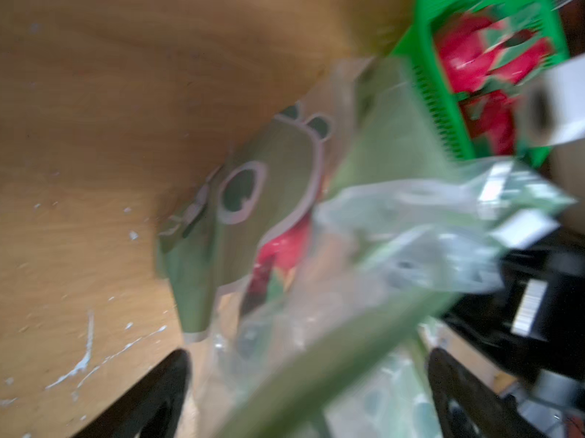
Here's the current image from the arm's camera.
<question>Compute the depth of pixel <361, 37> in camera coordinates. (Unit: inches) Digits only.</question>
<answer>13.5</answer>
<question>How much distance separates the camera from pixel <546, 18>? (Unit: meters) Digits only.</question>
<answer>0.397</answer>
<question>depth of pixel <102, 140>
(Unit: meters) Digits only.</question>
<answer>0.213</answer>
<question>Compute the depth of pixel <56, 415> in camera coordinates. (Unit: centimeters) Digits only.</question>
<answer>19.2</answer>
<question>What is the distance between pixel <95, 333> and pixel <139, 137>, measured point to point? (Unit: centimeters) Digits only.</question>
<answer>15.6</answer>
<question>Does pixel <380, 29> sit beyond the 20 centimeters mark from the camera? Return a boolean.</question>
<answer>True</answer>
